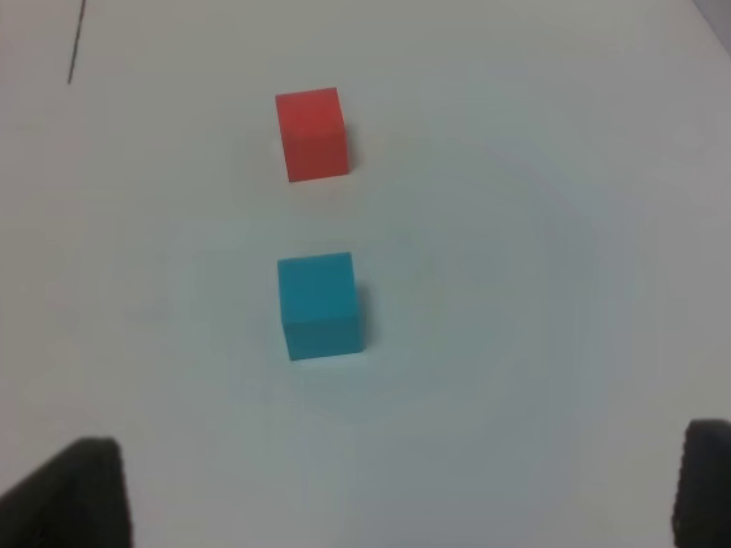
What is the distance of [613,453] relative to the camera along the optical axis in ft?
1.294

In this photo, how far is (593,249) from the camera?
1.572ft

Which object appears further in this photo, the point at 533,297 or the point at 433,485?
the point at 533,297

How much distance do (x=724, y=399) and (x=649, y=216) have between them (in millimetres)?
133

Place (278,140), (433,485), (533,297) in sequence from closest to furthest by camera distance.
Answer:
(433,485) → (533,297) → (278,140)

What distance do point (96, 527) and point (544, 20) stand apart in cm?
60.7

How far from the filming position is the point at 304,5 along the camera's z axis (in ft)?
2.130

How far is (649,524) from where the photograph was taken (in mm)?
371

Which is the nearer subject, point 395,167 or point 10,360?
point 10,360

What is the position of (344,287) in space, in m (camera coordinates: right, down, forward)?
(-0.011, 0.007, 0.404)

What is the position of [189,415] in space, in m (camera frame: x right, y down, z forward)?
(-0.094, 0.076, 0.410)

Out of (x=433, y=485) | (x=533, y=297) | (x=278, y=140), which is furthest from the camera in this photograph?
(x=278, y=140)

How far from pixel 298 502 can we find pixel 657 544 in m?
0.173

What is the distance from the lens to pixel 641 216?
1.627 ft

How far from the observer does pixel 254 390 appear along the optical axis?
16.53 inches

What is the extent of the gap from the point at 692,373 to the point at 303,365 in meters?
0.215

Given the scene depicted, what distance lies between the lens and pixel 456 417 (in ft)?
1.337

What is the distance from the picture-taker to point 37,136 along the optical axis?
55.0 cm

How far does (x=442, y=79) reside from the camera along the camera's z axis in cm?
58.6

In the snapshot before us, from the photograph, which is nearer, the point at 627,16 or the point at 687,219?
the point at 687,219

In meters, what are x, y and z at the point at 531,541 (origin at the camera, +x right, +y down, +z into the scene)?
(0.079, 0.128, 0.367)

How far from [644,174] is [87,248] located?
0.368 meters

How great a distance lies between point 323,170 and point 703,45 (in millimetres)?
328
